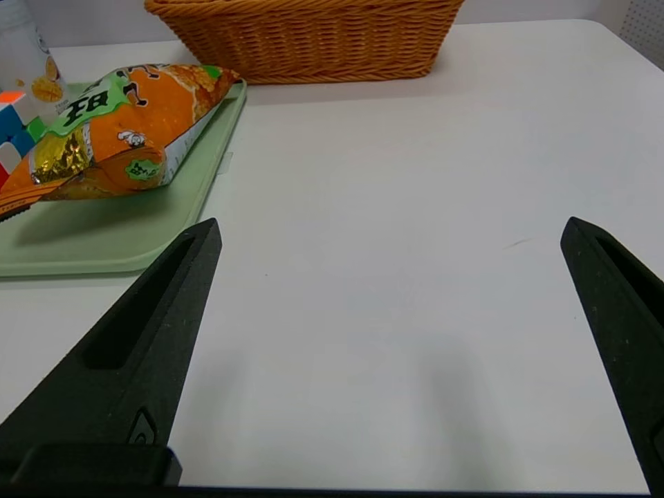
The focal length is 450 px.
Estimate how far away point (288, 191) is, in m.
0.303
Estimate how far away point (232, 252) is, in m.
0.264
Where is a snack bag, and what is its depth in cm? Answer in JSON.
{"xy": [113, 135], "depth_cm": 26.6}
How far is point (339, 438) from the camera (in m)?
0.182
